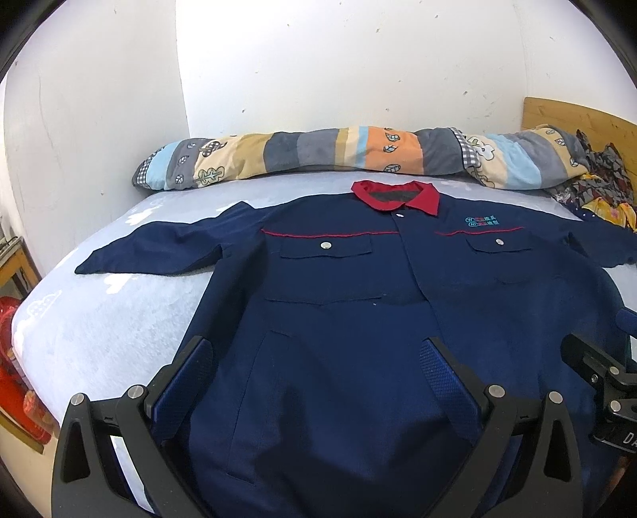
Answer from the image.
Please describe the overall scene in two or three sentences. A navy work jacket with a red collar and red piping is spread out on a bed with a pale blue sheet. A long patchwork bolster lies along the back of the bed against a white wall, and some patterned fabric is bunched up at the right. Black gripper jaws with blue pads reach in from the bottom and right edges.
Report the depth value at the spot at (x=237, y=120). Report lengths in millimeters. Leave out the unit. 1097
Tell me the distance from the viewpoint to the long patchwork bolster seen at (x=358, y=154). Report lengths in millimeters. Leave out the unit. 655
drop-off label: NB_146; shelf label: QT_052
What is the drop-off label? NB_146
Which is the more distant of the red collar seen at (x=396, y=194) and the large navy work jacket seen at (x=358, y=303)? red collar
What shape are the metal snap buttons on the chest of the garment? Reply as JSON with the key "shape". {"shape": "round"}
